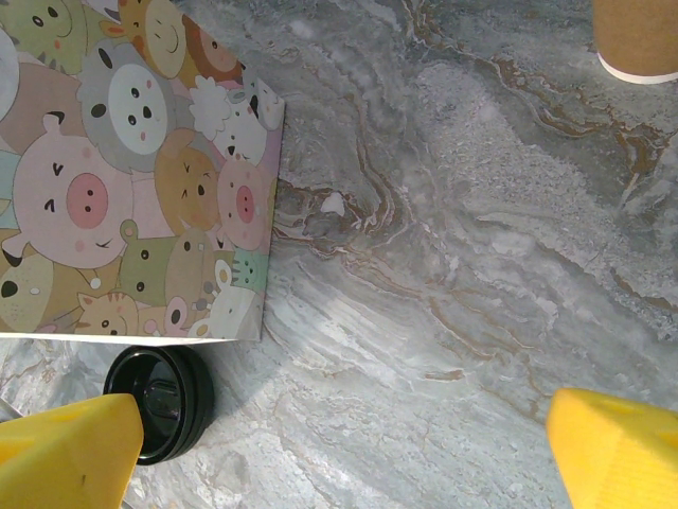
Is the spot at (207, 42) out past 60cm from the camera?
no
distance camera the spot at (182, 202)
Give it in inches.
I'd estimate 10.0in.
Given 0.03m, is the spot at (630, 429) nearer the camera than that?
no
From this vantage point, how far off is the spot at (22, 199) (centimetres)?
17.4cm.
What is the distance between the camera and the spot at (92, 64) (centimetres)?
Roughly 19.7cm from the viewpoint.
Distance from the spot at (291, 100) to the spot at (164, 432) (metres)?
About 0.295m.
